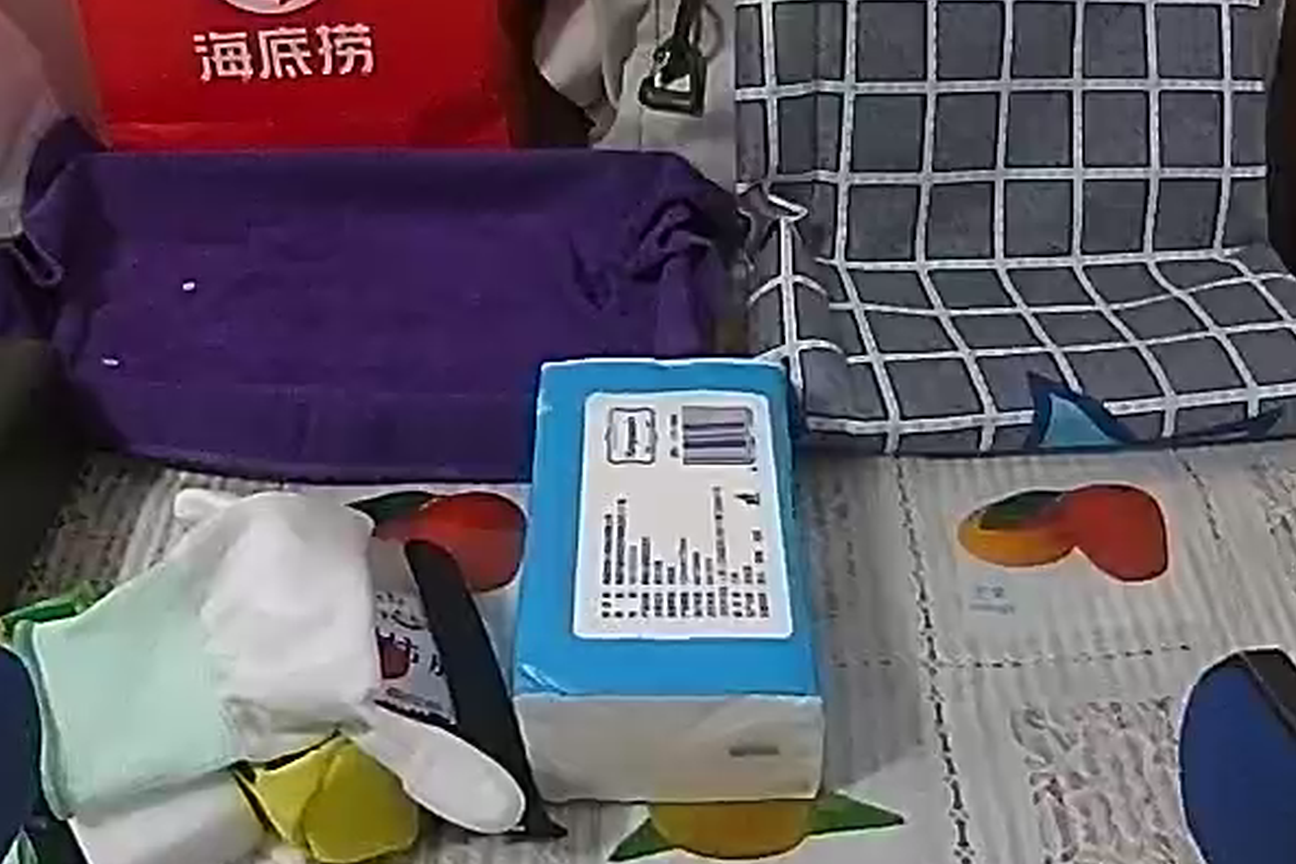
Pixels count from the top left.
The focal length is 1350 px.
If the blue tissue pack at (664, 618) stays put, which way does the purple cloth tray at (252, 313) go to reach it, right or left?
right
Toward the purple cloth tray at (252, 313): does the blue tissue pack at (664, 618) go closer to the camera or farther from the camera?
farther
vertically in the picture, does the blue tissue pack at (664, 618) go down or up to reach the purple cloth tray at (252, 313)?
up
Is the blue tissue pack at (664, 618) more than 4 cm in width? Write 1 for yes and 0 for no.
1
